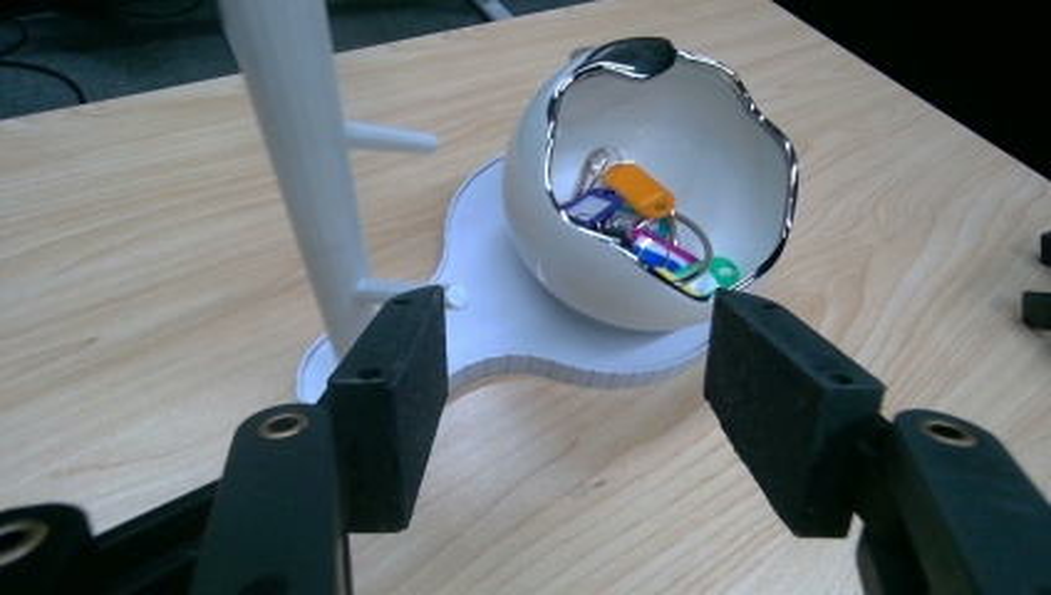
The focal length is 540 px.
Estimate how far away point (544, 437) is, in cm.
24.7
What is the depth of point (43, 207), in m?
0.282
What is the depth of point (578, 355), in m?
0.258
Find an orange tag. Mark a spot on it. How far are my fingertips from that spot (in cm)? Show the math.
Where the fingertips would meet: pixel (571, 333), depth ≈ 11.4 cm
Orange tag: pixel (625, 177), depth ≈ 30.0 cm
Forward = object depth - fingertip depth = 30.0 - 11.4 = 18.6 cm
Right of the fingertips ≈ 4.6 cm
Down from the fingertips ≈ -7.5 cm
Total distance = sqrt(forward^2 + right^2 + down^2) = sqrt(18.6^2 + 4.6^2 + (-7.5)^2) = 20.6 cm
